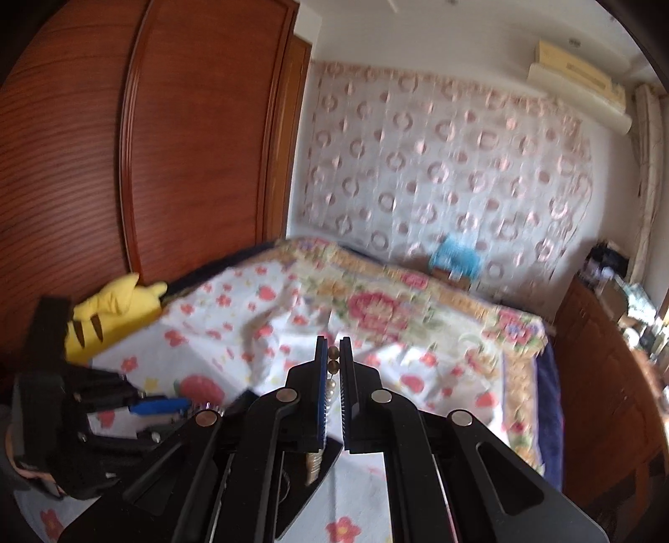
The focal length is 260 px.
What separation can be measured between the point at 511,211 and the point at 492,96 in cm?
84.9

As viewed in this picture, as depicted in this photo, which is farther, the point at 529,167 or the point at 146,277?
the point at 529,167

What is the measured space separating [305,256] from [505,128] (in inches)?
63.18

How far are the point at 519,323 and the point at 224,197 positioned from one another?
1.475 meters

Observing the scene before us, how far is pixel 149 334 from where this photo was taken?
1.215ft

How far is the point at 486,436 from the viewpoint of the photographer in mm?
54

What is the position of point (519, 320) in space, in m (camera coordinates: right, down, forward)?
(0.894, 0.187, 0.989)

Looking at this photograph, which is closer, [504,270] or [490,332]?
[490,332]

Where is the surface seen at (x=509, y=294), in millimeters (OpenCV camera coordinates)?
(1322, 99, 1602)

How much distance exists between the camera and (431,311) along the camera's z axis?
105.0cm

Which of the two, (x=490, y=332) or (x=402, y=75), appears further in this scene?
(x=402, y=75)

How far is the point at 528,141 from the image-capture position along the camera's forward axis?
3.858 ft

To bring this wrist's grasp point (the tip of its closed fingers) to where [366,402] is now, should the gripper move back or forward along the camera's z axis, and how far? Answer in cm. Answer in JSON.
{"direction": "back", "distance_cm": 5.1}

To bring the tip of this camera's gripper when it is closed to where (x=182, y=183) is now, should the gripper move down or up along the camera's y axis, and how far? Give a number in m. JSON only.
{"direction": "up", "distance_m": 0.403}

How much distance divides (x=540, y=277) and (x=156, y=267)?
2.285m

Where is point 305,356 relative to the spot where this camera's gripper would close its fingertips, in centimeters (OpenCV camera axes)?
(-8.5, 18.3, 60.4)

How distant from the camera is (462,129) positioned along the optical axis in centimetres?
139.1

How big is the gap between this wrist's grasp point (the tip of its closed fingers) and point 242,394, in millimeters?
188

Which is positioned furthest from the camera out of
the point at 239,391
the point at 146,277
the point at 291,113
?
the point at 291,113

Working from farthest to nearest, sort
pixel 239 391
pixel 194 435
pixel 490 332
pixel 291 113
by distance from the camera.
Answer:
pixel 291 113 → pixel 490 332 → pixel 239 391 → pixel 194 435

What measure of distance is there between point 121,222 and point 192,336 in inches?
22.77

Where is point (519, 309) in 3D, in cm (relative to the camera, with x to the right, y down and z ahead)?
(139.5, 20.8, 155.2)

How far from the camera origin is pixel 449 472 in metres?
0.053

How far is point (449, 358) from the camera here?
0.806m

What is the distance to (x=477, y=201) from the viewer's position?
155.8 cm

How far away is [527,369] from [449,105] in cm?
169.4

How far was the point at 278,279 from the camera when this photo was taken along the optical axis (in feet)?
3.444
